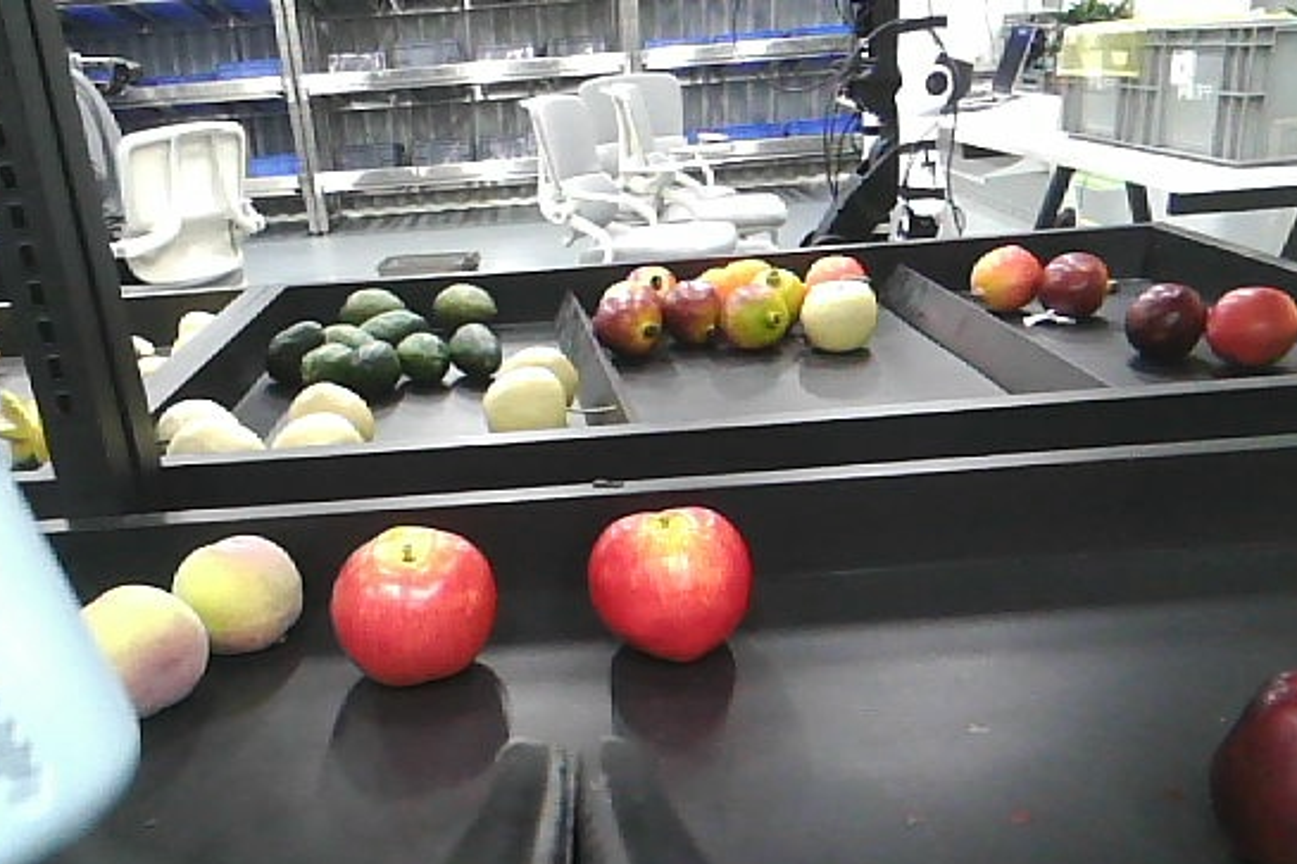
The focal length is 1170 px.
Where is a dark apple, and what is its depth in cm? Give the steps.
Pixel: (1169, 315)
Edge pixels: (1166, 284), (1166, 360)
Apparent size = 360 − 284 = 76 px
Physical size ≈ 7.5 cm
Depth = focal length × physical size ÷ apparent size = 1170 × 7.5 ÷ 76 = 115.5 cm
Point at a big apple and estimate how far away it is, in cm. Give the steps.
Pixel: (412, 596)
Edge pixels: (331, 605), (496, 605)
Apparent size = 496 − 331 = 165 px
Physical size ≈ 9.6 cm
Depth = focal length × physical size ÷ apparent size = 1170 × 9.6 ÷ 165 = 68.1 cm
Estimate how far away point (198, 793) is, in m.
0.620
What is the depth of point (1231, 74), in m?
1.918
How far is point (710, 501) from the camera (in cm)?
79.3
